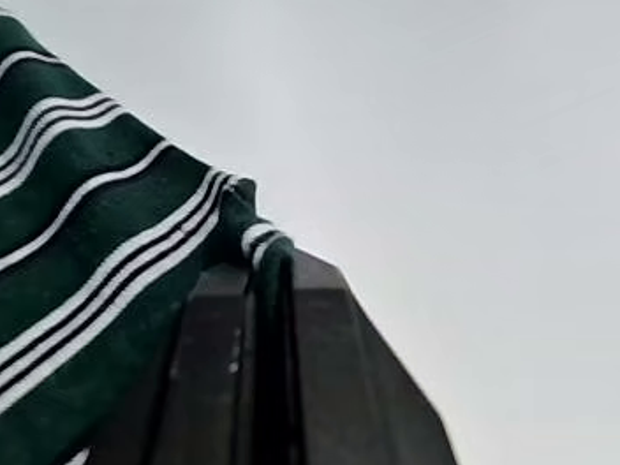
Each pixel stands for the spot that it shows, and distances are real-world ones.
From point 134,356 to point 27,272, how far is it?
0.03 m

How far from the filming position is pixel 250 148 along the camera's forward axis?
14.9cm

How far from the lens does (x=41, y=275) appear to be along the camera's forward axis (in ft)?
0.34

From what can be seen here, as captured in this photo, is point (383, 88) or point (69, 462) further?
point (383, 88)

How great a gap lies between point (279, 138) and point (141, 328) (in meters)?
0.07

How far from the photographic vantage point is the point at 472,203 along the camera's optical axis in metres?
0.14

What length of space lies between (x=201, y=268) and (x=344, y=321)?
0.138 feet

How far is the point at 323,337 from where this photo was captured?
6.9 cm

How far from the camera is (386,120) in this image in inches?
6.34

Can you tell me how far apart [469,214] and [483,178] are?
0.58 inches

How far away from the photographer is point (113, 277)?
0.10m

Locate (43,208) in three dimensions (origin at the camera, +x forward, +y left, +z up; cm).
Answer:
(11.3, 5.7, 0.5)

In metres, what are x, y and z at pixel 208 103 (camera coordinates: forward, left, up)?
(0.162, 0.031, 0.040)

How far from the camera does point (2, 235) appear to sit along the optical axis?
0.11 m

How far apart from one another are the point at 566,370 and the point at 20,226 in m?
0.12

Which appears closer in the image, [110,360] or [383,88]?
[110,360]

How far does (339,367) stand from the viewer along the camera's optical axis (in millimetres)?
66

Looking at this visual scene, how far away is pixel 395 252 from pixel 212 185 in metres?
0.05

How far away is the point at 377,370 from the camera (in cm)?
6.8

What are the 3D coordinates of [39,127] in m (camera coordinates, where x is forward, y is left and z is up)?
(0.123, 0.064, 0.025)
